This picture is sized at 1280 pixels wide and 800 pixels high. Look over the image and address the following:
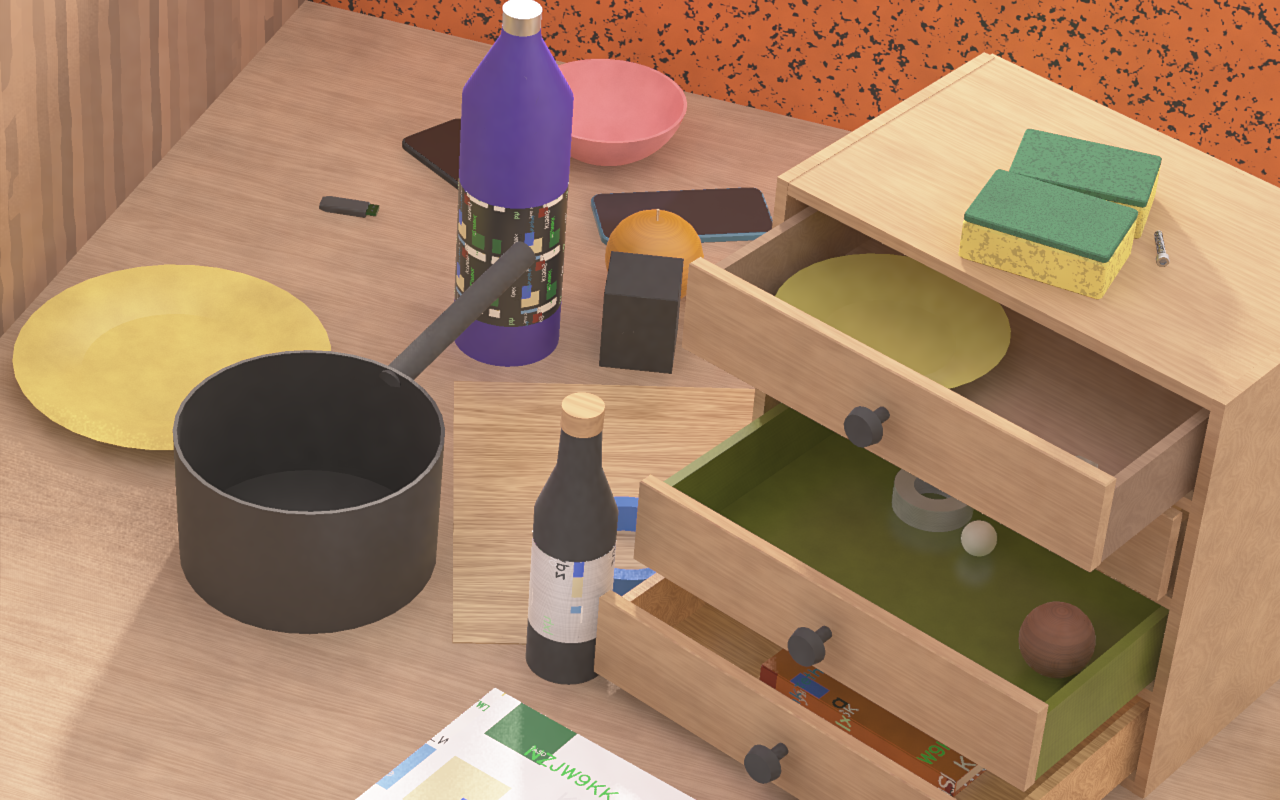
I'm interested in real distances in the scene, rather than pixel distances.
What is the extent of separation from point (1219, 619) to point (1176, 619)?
68 mm

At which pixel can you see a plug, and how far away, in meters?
(348, 206), 2.930 meters

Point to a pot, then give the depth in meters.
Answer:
(315, 462), 2.633 meters

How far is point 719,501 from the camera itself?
2468mm

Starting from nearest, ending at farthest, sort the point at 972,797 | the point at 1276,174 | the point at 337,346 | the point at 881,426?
the point at 881,426 → the point at 972,797 → the point at 337,346 → the point at 1276,174

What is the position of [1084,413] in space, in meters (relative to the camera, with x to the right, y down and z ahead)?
(0.304, 0.009, 2.315)

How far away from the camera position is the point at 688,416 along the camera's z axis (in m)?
2.729

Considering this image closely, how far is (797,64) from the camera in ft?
10.098

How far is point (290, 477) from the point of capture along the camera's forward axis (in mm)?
2628

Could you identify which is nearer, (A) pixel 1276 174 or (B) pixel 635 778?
(B) pixel 635 778

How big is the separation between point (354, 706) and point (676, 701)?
0.760 feet

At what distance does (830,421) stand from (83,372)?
28.54 inches

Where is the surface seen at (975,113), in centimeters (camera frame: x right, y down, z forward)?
(24.4, -20.8, 246.4)

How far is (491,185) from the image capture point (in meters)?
2.669

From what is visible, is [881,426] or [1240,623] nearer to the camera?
[881,426]

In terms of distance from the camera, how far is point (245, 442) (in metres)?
2.601

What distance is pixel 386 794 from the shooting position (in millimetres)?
2318

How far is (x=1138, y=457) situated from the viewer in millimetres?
2279

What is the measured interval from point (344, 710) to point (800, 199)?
489 mm
